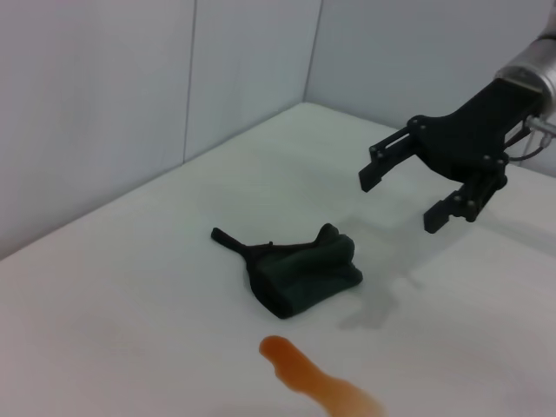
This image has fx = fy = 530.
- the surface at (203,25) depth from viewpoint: 24 in
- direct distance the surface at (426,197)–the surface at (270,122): 11 in
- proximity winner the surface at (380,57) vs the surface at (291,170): the surface at (291,170)
